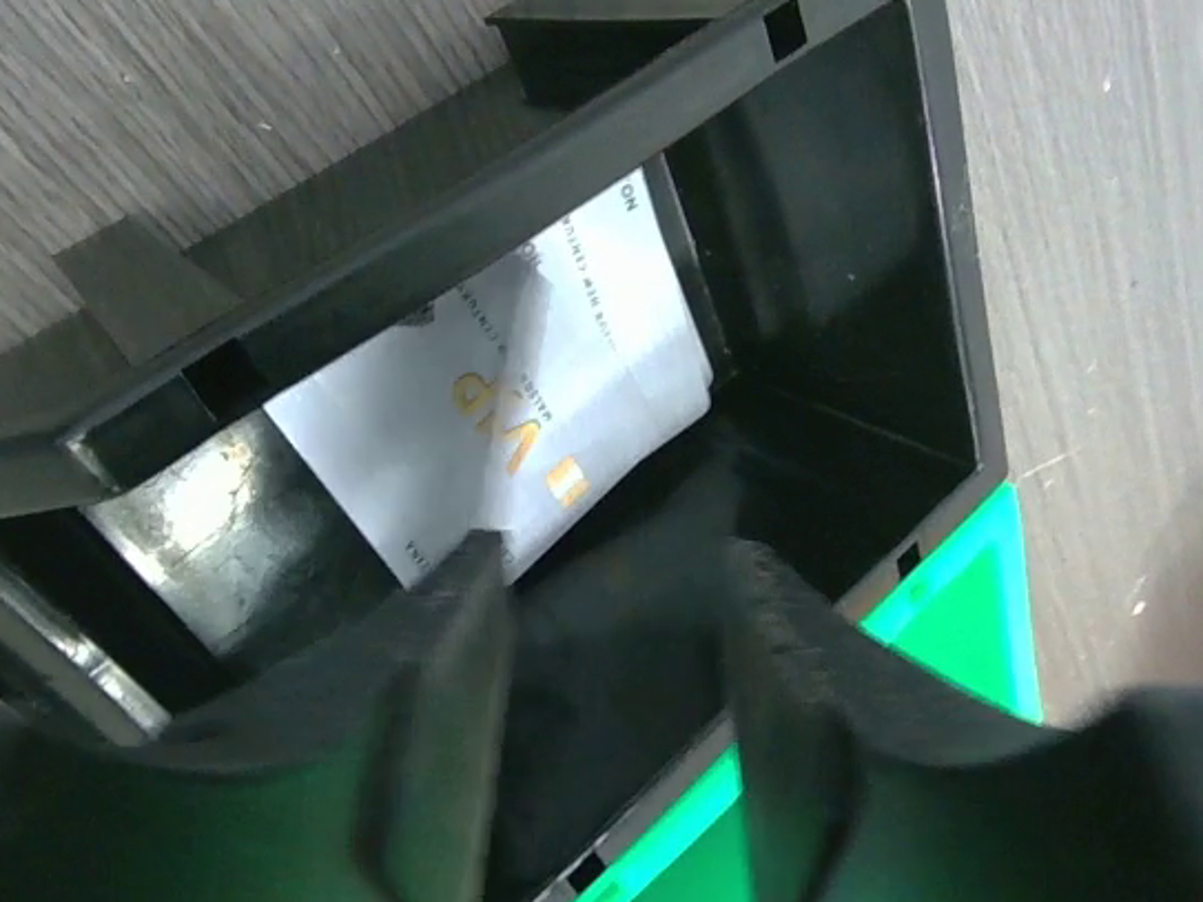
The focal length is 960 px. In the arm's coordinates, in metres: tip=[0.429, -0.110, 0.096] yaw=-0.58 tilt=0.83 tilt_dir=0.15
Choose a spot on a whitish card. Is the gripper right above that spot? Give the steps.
Whitish card: at (497, 386)
Going straight down, the gripper lands at: (419, 453)
Gap right in the image: about 0.018 m
Gap up in the image: about 0.011 m
Image right, in the arm's axes = (cos(yaw), sin(yaw)) = (cos(-0.58), sin(-0.58)) = (0.836, -0.548)
Image up, in the arm's axes = (-sin(yaw), cos(yaw)) = (0.548, 0.836)
Move = gap right * image right + gap up * image up = 0.018 * (0.836, -0.548) + 0.011 * (0.548, 0.836) = (0.021, -0.001) m
New position = tip + move = (0.429, -0.110) + (0.021, -0.001) = (0.450, -0.111) m
Length of the move = sqrt(0.021^2 + (-0.001)^2) = 0.021 m
Lined up (within 0.02 m)? 0.021 >= 0.02, so no
